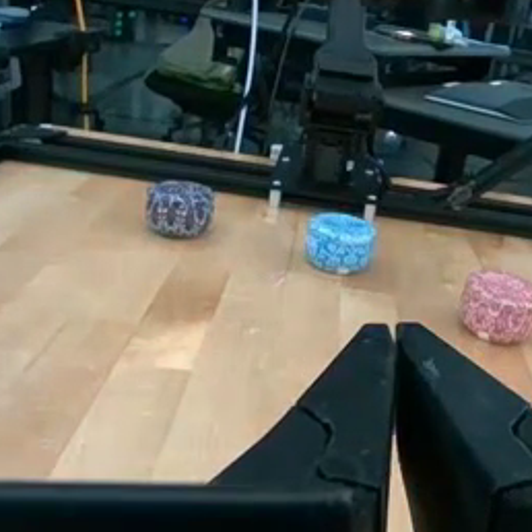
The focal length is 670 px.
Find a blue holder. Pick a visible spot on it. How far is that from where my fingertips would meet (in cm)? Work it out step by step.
Where the fingertips would meet: pixel (387, 353), depth: about 11.0 cm
Blue holder: pixel (341, 236), depth: about 59.3 cm
Forward = object depth - fingertip depth = 59.3 - 11.0 = 48.3 cm
Right of the fingertips: about 0.4 cm
Down from the fingertips: about -1.9 cm
Total distance = sqrt(forward^2 + right^2 + down^2) = sqrt(48.3^2 + 0.4^2 + (-1.9)^2) = 48.3 cm
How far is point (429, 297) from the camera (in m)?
0.59
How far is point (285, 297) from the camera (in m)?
0.55
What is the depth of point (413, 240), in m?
0.72
